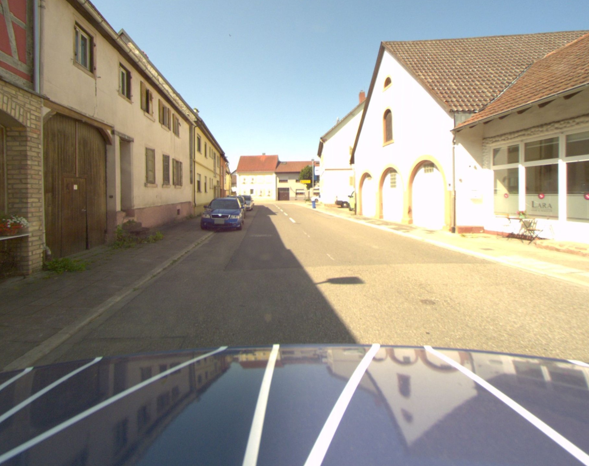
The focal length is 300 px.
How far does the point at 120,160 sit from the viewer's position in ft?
31.0

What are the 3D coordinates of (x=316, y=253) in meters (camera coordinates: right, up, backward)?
(0.59, -0.53, -8.56)

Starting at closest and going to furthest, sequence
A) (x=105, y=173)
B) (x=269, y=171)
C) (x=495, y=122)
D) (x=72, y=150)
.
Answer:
1. (x=72, y=150)
2. (x=105, y=173)
3. (x=495, y=122)
4. (x=269, y=171)

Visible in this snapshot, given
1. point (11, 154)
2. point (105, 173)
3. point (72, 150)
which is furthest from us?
point (105, 173)

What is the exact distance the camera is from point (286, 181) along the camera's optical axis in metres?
71.1

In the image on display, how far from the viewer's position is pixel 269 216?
874 inches

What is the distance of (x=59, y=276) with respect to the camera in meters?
5.62

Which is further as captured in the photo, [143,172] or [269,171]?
[269,171]

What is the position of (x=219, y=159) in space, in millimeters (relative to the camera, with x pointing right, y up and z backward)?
(-9065, 8765, -33866)

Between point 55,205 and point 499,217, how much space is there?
13.3 metres

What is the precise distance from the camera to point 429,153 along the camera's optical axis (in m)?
12.7

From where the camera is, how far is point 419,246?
981 centimetres

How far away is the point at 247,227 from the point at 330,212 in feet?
42.4

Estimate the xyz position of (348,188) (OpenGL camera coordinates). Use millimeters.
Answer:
(5854, 5039, -32935)

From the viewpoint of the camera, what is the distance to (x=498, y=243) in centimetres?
1009

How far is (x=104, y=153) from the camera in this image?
8.12 meters

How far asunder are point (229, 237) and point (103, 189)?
15.7 ft

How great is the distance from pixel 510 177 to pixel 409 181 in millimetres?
4132

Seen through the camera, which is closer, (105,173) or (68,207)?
(68,207)

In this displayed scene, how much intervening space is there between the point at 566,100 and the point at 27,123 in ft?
37.4

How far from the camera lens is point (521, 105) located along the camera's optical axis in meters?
8.75

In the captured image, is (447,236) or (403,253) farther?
(447,236)

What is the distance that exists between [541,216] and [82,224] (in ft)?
42.9
